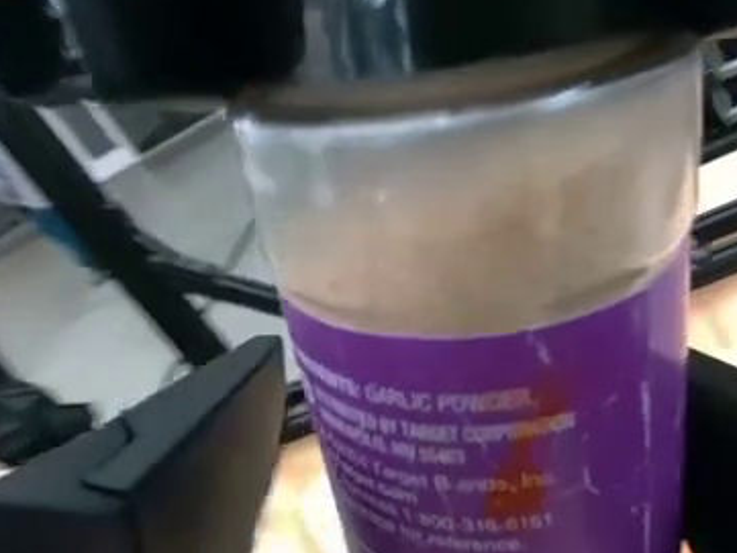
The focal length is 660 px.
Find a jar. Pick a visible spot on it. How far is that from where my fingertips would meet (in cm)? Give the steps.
Where the fingertips would meet: at (453, 359), depth ≈ 10.9 cm
Jar: at (488, 366), depth ≈ 5.6 cm
Forward = object depth - fingertip depth = 5.6 - 10.9 = -5.3 cm
Right of the fingertips ≈ -0.2 cm
Down from the fingertips ≈ -0.8 cm
Total distance = sqrt(forward^2 + right^2 + down^2) = sqrt((-5.3)^2 + (-0.2)^2 + (-0.8)^2) = 5.4 cm
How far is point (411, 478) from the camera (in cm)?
6.5
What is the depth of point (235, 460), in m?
0.08
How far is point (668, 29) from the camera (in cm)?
5.0
